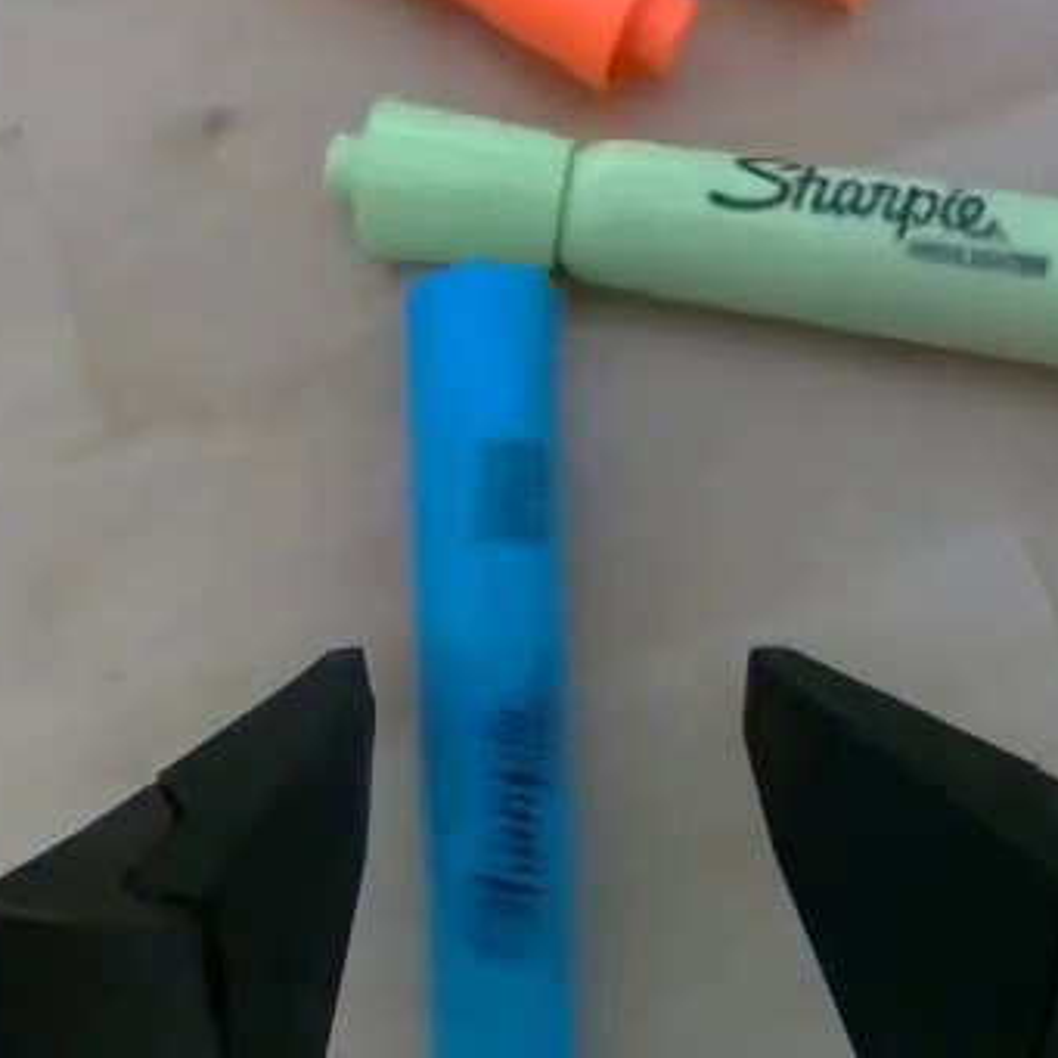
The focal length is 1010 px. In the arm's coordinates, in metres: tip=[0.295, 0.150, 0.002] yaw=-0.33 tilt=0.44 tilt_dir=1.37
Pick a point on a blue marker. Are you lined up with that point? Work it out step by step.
Blue marker: at (482, 563)
Spot straight below the gripper: (551, 686)
Offset right in the picture ≈ -0.007 m
Offset up in the picture ≈ 0.014 m
Picture right, in the arm's axes = (cos(yaw), sin(yaw)) = (cos(-0.33), sin(-0.33)) = (0.946, -0.324)
Picture up, in the arm's axes = (-sin(yaw), cos(yaw)) = (0.324, 0.946)
Move = offset right * picture right + offset up * picture up = -0.007 * (0.946, -0.324) + 0.014 * (0.324, 0.946) = (-0.002, 0.016) m
Target = tip + move = (0.295, 0.150) + (-0.002, 0.016) = (0.293, 0.166) m
Length of the move = sqrt((-0.002)^2 + 0.016^2) = 0.016 m
Lined up (within 0.02 m)? 0.016 < 0.02, so yes
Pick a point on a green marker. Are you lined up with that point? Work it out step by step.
Green marker: at (885, 246)
Spot straight below the gripper: (551, 686)
Offset right in the picture ≈ 0.038 m
Offset up in the picture ≈ 0.048 m
Picture right, in the arm's axes = (cos(yaw), sin(yaw)) = (cos(-0.33), sin(-0.33)) = (0.946, -0.324)
Picture up, in the arm's axes = (-sin(yaw), cos(yaw)) = (0.324, 0.946)
Move = offset right * picture right + offset up * picture up = 0.038 * (0.946, -0.324) + 0.048 * (0.324, 0.946) = (0.051, 0.033) m
Target = tip + move = (0.295, 0.150) + (0.051, 0.033) = (0.346, 0.183) m
Length of the move = sqrt(0.051^2 + 0.033^2) = 0.061 m
Lined up (within 0.02 m)? 0.061 >= 0.02, so no
